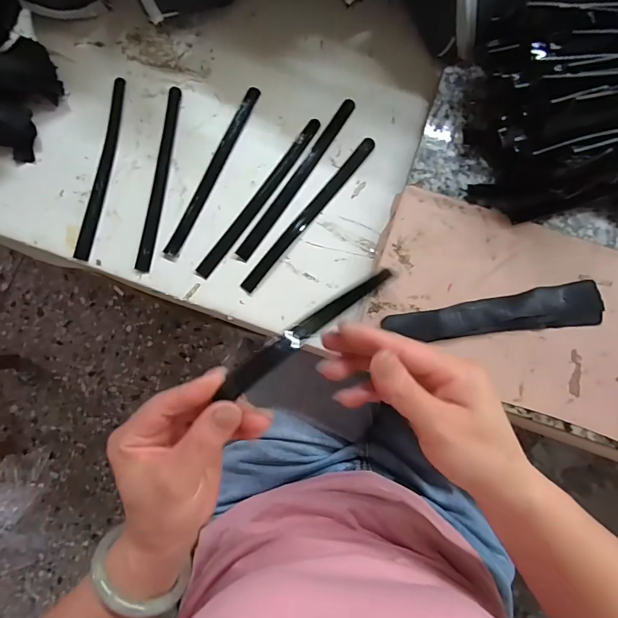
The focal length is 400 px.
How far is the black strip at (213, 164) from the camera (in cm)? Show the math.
Edge pixels: (257, 88), (167, 258)
Actual size: about 18.0 cm
Apparent size = sqrt((257 - 167)^2 + (258 - 88)^2) = 192 px
Distance from the camera = focal length * actual size / apparent size = 400 * 18.0 / 192 = 37.5 cm
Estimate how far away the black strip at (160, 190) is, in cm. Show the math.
Edge pixels: (177, 87), (141, 273)
Actual size: about 17.8 cm
Apparent size = sqrt((177 - 141)^2 + (273 - 87)^2) = 189 px
Distance from the camera = focal length * actual size / apparent size = 400 * 17.8 / 189 = 37.7 cm
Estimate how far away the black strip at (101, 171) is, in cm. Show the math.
Edge pixels: (123, 78), (80, 260)
Actual size: about 17.6 cm
Apparent size = sqrt((123 - 80)^2 + (260 - 78)^2) = 187 px
Distance from the camera = focal length * actual size / apparent size = 400 * 17.6 / 187 = 37.6 cm
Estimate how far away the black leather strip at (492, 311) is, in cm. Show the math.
Edge pixels: (380, 324), (603, 301)
Actual size: about 17.8 cm
Apparent size = sqrt((603 - 380)^2 + (324 - 301)^2) = 224 px
Distance from the camera = focal length * actual size / apparent size = 400 * 17.8 / 224 = 31.8 cm
